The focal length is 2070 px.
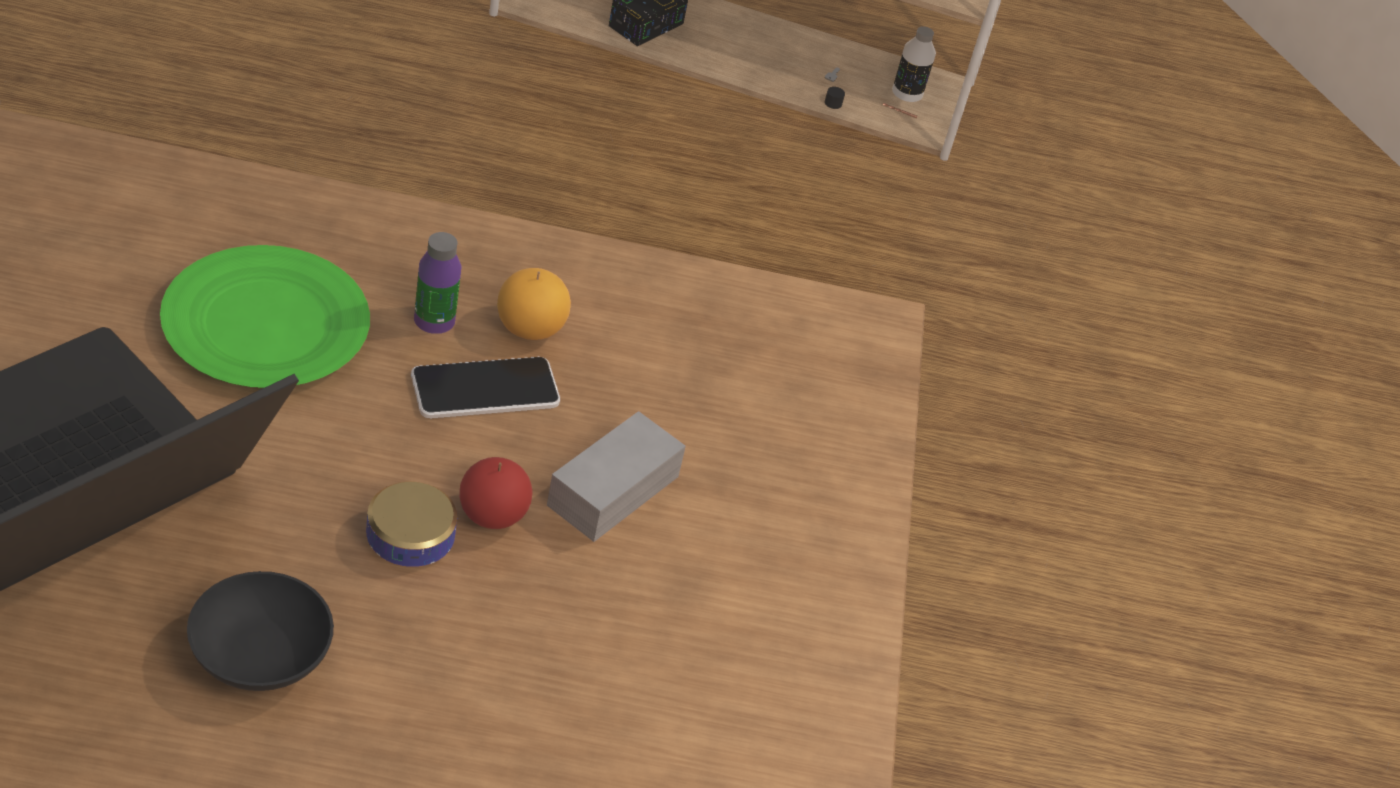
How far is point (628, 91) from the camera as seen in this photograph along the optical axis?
3.597 m

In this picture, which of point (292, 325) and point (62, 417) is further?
point (292, 325)

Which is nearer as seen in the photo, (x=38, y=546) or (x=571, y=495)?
(x=38, y=546)

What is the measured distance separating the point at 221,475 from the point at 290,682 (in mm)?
267

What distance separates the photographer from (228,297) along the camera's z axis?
2.171 m

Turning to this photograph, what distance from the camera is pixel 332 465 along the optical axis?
2038 mm

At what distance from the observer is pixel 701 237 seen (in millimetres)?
3357

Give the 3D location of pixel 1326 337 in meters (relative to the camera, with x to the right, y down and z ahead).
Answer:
(1.046, -0.094, 3.447)

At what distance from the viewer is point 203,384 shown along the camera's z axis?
2084 millimetres

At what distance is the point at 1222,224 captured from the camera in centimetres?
361.6

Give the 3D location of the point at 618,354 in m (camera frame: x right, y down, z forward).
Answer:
(-0.087, -0.042, 2.215)

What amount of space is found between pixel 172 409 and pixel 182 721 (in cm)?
36.5

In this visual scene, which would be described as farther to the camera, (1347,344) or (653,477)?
(1347,344)

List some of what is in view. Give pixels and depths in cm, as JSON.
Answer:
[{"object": "can", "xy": [411, 524], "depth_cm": 195.6}, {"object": "bottle", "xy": [438, 285], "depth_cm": 214.1}]

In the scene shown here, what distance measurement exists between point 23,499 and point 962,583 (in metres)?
1.426

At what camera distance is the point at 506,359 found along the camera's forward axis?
2.170 meters

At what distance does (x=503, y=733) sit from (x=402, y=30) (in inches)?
79.70

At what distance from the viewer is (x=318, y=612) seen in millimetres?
1880
